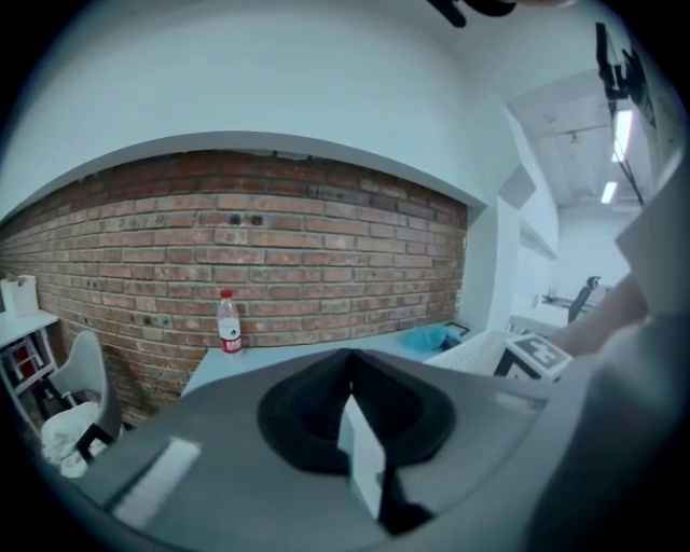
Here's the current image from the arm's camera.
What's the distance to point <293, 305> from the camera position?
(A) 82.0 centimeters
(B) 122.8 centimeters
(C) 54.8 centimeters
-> (C)
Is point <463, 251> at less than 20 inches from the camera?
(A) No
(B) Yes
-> (A)
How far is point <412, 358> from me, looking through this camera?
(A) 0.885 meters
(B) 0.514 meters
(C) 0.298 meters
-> (B)
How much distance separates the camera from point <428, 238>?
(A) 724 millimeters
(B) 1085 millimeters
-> (A)
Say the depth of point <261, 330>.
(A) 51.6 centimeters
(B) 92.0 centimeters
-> (A)
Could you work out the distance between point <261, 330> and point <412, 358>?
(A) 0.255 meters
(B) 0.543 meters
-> (B)
